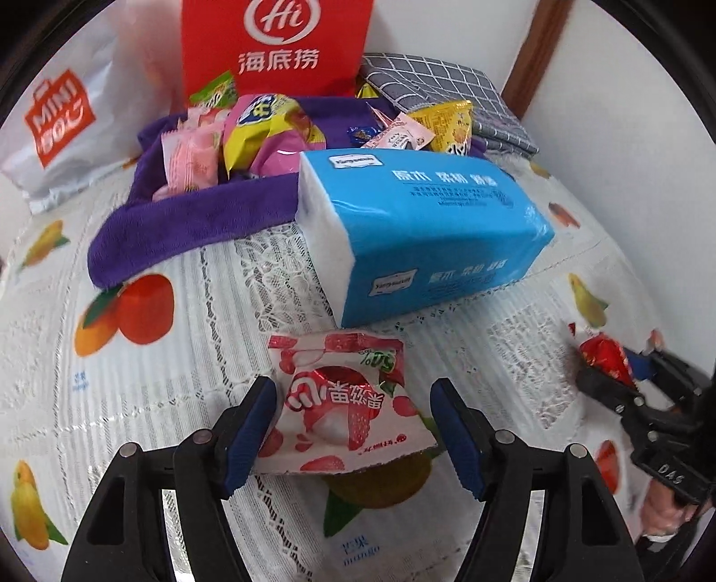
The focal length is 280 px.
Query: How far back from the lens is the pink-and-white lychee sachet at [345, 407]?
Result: 0.101 metres
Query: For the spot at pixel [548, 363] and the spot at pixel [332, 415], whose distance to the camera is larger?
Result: The spot at pixel [548, 363]
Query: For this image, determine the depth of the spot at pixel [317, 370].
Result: 0.110 metres
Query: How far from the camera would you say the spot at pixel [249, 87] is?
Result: 0.229 metres
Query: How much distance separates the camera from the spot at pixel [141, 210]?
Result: 0.121 metres
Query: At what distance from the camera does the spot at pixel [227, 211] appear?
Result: 0.149 metres
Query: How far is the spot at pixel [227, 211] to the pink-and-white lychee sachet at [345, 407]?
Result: 0.132 metres
